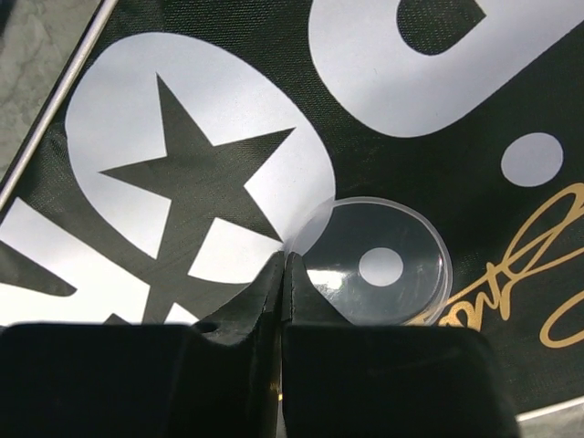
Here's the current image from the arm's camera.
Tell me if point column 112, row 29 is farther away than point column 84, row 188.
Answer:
no
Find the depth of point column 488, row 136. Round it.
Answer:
12 centimetres
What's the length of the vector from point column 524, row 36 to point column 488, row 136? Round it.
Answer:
3 centimetres
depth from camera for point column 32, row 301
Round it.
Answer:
17 centimetres
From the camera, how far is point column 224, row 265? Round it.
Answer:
16 centimetres
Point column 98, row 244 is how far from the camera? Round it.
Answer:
15 centimetres
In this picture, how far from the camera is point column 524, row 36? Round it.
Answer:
11 centimetres
